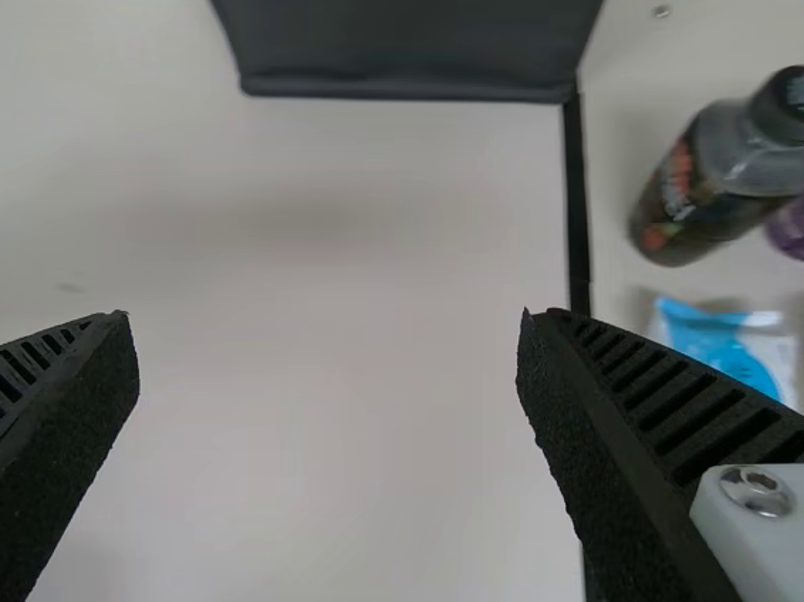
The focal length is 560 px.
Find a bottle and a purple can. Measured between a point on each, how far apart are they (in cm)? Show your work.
Bottle: at (740, 159), depth ≈ 31.9 cm
Purple can: at (794, 227), depth ≈ 41.6 cm
Gap in the image plane ≈ 11.0 cm
Depth gap = 41.6 − 31.9 = 9.7 cm
Straight-line distance = √(gap in the image plane² + depth gap²) = √(11.0² + 9.7²) = 14.7 cm
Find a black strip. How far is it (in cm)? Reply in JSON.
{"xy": [573, 112], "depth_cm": 49.1}
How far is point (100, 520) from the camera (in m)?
0.40
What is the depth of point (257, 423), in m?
0.41
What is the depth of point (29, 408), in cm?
8.1
